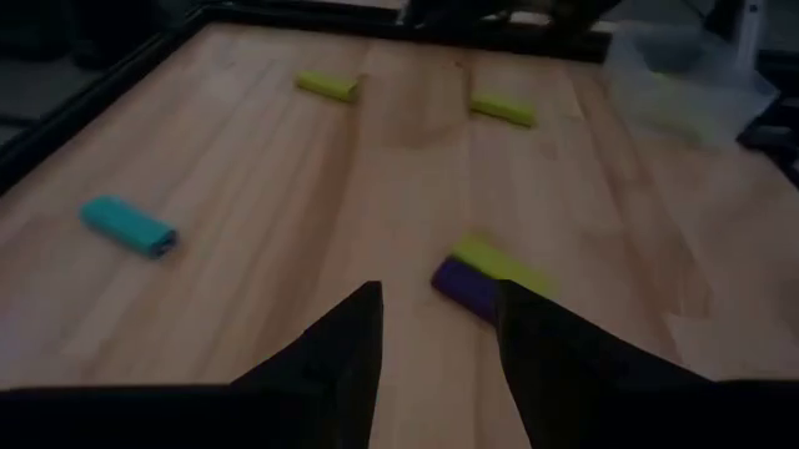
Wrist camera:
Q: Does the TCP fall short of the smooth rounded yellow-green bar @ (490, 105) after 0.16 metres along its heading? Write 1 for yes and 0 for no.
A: 1
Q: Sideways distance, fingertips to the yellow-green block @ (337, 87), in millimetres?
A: Looks like 85 millimetres left.
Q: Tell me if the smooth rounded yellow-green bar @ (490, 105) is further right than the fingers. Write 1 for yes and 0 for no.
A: 1
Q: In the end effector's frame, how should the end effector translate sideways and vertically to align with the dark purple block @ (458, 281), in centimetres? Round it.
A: Move the gripper 3 centimetres right and 8 centimetres down.
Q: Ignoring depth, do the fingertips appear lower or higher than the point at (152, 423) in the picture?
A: The fingertips are higher in the picture.
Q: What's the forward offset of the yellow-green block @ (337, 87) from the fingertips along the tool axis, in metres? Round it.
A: 0.39 metres along the approach axis.
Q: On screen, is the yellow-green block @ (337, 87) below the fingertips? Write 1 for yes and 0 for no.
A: 0.
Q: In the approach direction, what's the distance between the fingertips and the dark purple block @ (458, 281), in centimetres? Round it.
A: Approx. 16 centimetres.
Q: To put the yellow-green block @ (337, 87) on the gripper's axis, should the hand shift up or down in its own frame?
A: Shift up.
